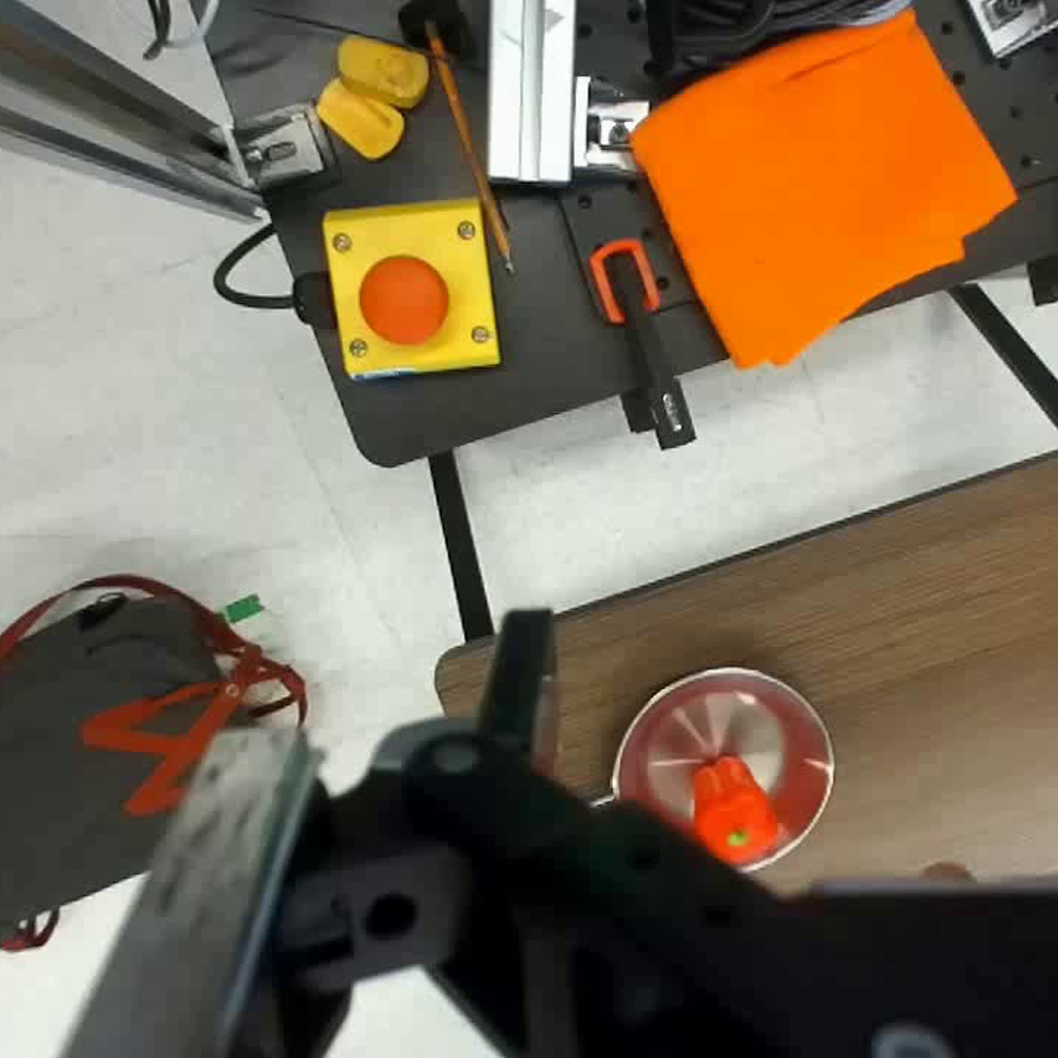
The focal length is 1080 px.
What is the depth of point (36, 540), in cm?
129.1
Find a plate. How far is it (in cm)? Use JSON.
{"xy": [661, 741], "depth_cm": 68.7}
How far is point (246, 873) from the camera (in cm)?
9.5
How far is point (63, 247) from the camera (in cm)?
121.7
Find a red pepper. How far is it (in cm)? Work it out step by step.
Position in the image: (733, 811)
Endpoints: (699, 767), (764, 860)
Size in the image = sqrt((764 - 699)^2 + (860 - 767)^2) = 113 px
Real size: about 7.2 cm
Depth = focal length * real size / size in the image = 1080 * 7.2 / 113 = 68.8 cm
